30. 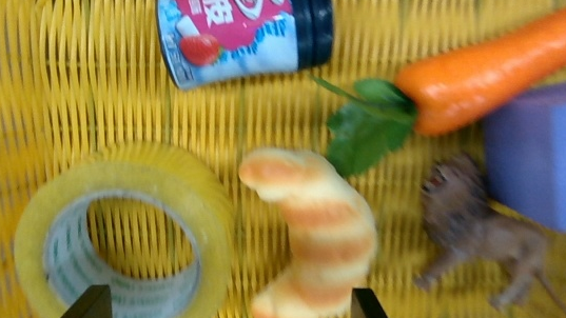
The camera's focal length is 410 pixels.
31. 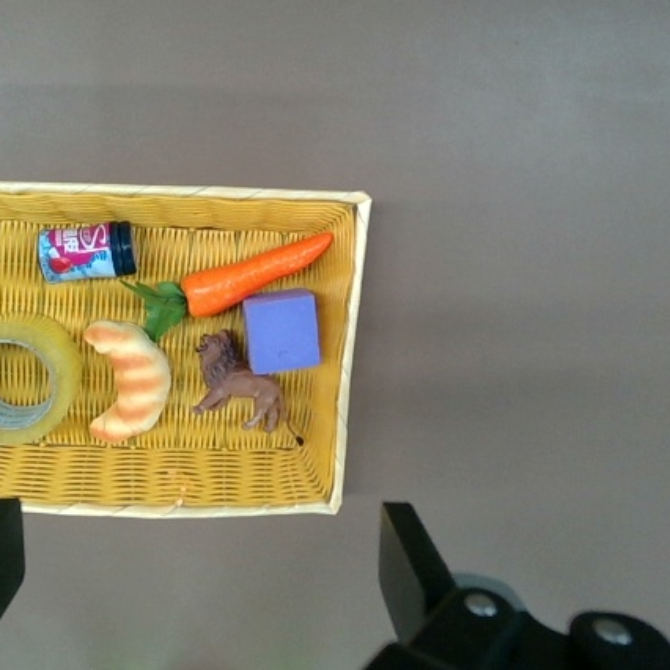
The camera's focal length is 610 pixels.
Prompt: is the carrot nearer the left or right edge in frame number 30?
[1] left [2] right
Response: 2

